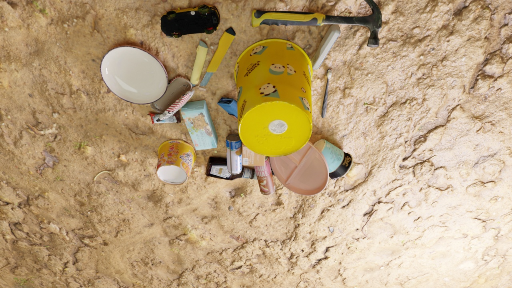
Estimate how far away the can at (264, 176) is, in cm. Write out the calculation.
Opposite edges: (266, 158), (273, 193)
Actual span across the view ≈ 12.9 cm
Span in the image = √((273 - 266)² + (193 - 158)²) = 36 px
Focal length ≈ 370 px
Distance from the camera = focal length · actual span / span in the image = 370 · 12.9 / 36 = 132.6 cm
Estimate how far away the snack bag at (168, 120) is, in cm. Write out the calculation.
Opposite edges: (150, 117), (180, 116)
Actual span across the view ≈ 9.6 cm
Span in the image = √((180 - 150)² + (117 - 116)²) = 30 px
Distance from the camera = focal length · actual span / span in the image = 370 · 9.6 / 30 = 118.4 cm
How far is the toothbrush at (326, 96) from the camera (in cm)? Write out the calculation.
Opposite edges: (329, 68), (323, 117)
Actual span across the view ≈ 15.2 cm
Span in the image = √((329 - 323)² + (117 - 68)²) = 49 px
Distance from the camera = focal length · actual span / span in the image = 370 · 15.2 / 49 = 114.8 cm
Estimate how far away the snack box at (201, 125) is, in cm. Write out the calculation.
Opposite edges: (191, 101), (207, 149)
Actual span across the view ≈ 16.4 cm
Span in the image = √((207 - 191)² + (149 - 101)²) = 51 px
Distance from the camera = focal length · actual span / span in the image = 370 · 16.4 / 51 = 119.0 cm
